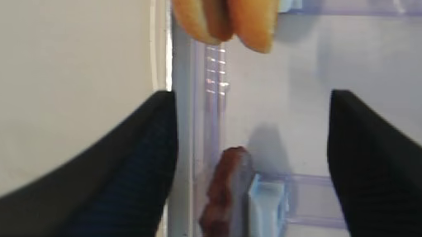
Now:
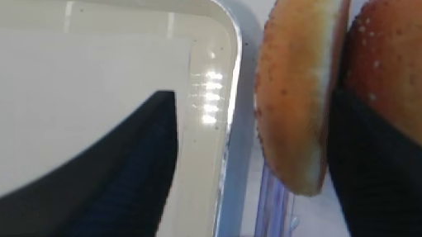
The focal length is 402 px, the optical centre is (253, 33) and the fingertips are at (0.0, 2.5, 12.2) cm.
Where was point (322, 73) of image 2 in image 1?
out of view
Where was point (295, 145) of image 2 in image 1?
[186, 2]
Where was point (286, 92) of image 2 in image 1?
out of view
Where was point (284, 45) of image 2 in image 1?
out of view
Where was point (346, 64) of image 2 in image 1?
out of view
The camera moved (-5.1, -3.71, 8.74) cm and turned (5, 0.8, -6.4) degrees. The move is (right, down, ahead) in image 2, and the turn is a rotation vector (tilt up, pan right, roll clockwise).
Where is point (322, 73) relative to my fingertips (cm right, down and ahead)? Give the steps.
Match in image 1: out of view, so can't triangulate
Estimated depth ≈ 12.3 cm
Right of the camera = (x - centre x) · depth / focal length = (322 - 253) · 12.3 / 402 = 2.1 cm
Down from the camera = (y - centre y) · depth / focal length = (73 - 33) · 12.3 / 402 = 1.2 cm
Offset = (right, down, depth) - fingertips = (2.1, 1.2, 12.3) - (0.0, 2.5, 12.2) = (2.1, -1.3, 0.1) cm
Is that point where the fingertips would close? maybe
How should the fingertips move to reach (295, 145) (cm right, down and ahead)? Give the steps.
Match in image 1: (186, 2)
Lens distortion: small
Without the rotation = (186, 2) rotated by (-5, -0.8, 6.4) degrees = (182, 29)
Disparity in y = 29 - 145 = -116 px
Pixels from centre = 29 - 33 = -4 px
Depth = (focal length · move down - pixels from centre · move ahead) / disparity = (402 · (-3.71) - (-4) · 8.74) / (-116) = (-1491.42 - (-34.96)) / (-116) = -1456.46 / (-116) = 12.6 cm
Right of the camera = (x - centre x) · depth / focal length = (295 - 253) · 12.6 / 402 = 1.3 cm
Down from the camera = (y - centre y) · depth / focal length = (145 - 33) · 12.6 / 402 = 3.5 cm
Offset = (right, down, depth) - fingertips = (1.3, 3.5, 12.6) - (0.0, 2.5, 12.2) = (1.3, 1.0, 0.4) cm
Is that point where the fingertips would close? maybe
